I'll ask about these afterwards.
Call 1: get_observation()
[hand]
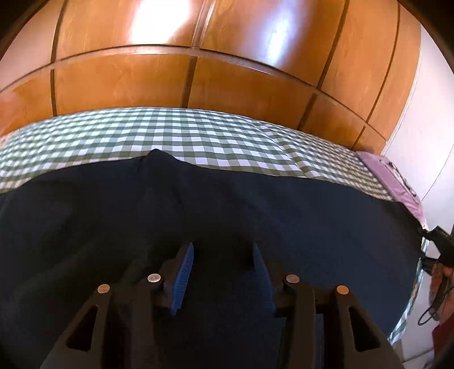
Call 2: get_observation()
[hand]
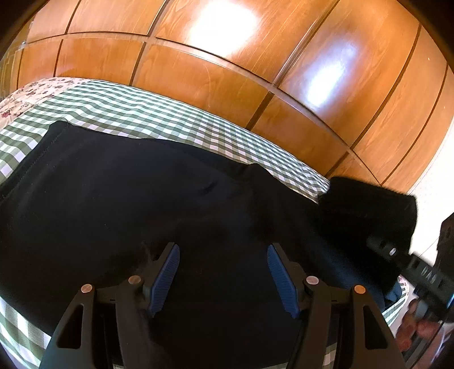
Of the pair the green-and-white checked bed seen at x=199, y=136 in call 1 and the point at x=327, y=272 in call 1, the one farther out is the green-and-white checked bed seen at x=199, y=136 in call 1.
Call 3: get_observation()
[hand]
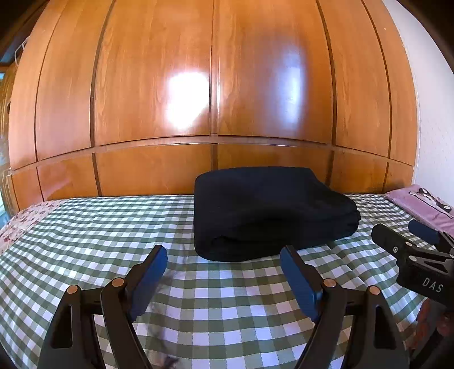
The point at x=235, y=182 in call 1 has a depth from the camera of seventeen centimetres.
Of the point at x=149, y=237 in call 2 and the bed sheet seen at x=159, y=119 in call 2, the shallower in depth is the point at x=149, y=237 in call 2.
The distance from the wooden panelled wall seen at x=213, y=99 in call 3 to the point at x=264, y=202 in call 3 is thirty centimetres.
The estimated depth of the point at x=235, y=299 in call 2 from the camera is eleven centimetres.
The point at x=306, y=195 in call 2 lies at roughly thirty-three centimetres from the camera.
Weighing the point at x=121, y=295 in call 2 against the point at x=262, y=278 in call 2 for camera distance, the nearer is the point at x=121, y=295 in call 2.
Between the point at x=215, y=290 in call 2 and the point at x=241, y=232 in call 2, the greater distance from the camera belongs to the point at x=241, y=232 in call 2.
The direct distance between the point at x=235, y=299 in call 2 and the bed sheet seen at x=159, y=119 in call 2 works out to thirty centimetres.
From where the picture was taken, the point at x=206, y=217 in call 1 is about thirteen centimetres away.
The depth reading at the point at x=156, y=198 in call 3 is forty-two centimetres.
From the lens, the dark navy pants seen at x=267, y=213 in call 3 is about twenty-one centimetres away.
